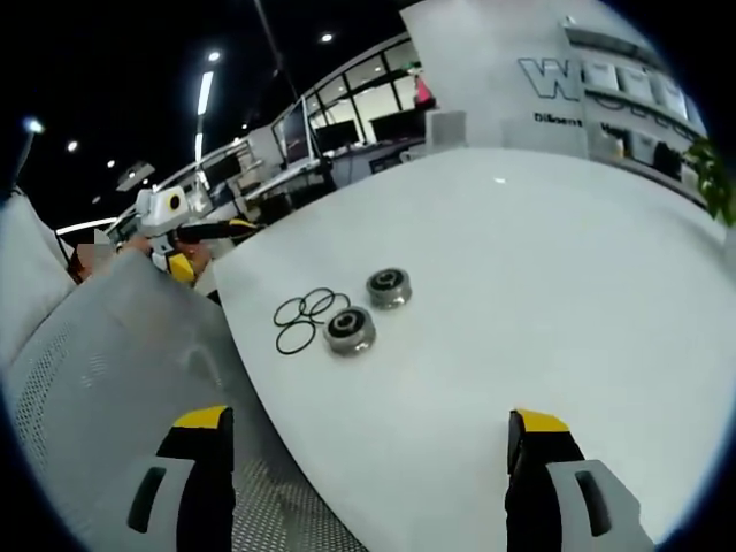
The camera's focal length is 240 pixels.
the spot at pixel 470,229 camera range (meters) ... 0.30
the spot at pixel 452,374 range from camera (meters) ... 0.15
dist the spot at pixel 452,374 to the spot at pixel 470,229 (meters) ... 0.22
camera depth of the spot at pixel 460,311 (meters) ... 0.19
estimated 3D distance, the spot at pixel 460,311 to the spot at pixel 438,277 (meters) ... 0.05
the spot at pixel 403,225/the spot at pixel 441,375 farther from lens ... spot at pixel 403,225
